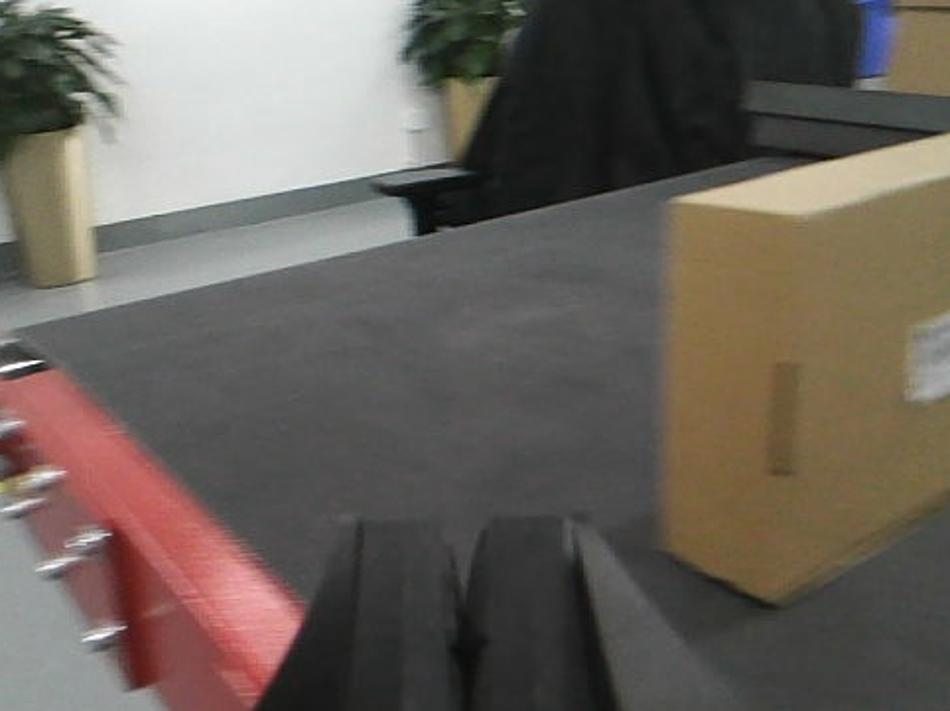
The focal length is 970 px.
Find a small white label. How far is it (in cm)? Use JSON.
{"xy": [949, 357], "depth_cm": 41.1}
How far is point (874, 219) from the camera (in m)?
0.343
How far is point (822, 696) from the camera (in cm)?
34.3
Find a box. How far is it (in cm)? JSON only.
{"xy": [876, 306], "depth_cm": 35.9}
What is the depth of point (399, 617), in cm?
9.4
